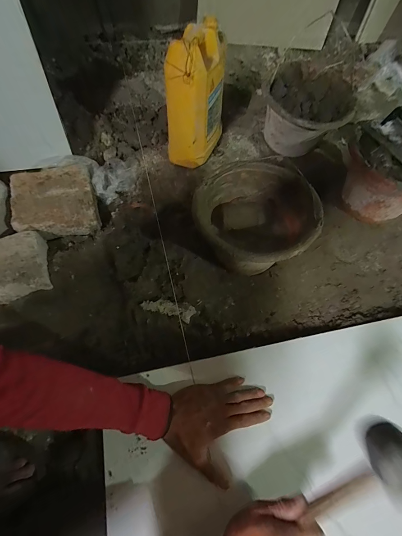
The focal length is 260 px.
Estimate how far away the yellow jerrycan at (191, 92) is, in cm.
69.5
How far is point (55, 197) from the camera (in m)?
0.68
